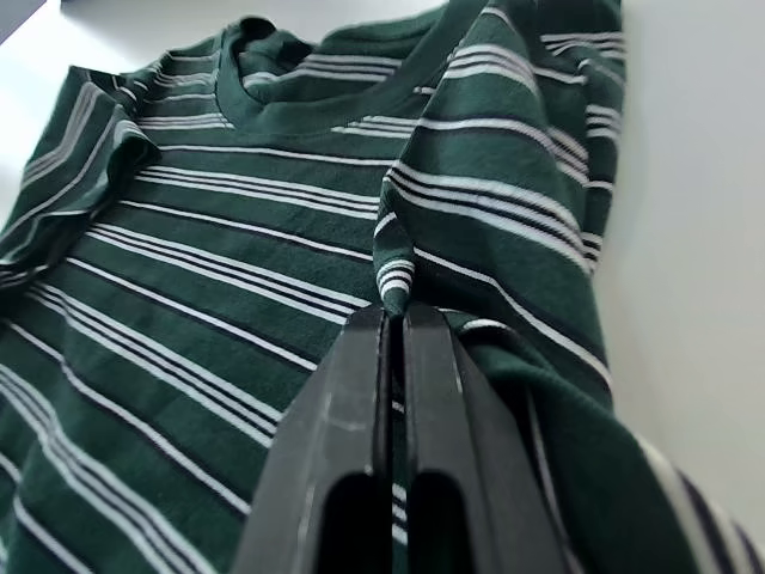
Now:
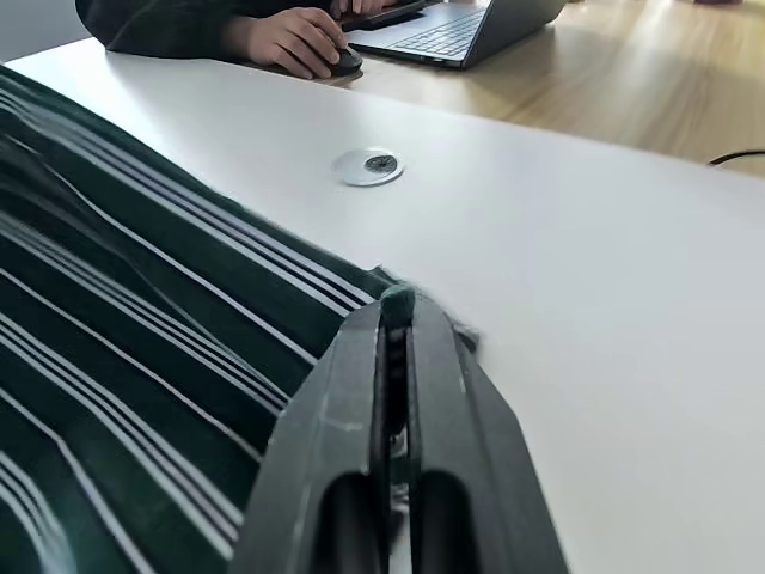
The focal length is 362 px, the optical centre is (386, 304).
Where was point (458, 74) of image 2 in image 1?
out of view
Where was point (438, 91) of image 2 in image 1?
out of view
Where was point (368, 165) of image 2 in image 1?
out of view
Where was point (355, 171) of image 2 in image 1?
out of view
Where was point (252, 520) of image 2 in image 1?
on the gripper
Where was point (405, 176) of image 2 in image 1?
out of view
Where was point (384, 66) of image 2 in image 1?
out of view
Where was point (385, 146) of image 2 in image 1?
out of view
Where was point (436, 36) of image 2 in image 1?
out of view
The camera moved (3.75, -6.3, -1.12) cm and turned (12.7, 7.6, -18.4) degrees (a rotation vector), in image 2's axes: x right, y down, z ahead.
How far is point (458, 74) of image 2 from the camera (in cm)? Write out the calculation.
Same point in image 1: out of view, so can't triangulate
Depth by eye ~ 43.3 cm
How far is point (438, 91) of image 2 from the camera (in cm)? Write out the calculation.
Same point in image 1: out of view, so can't triangulate
Depth by eye ~ 40.1 cm
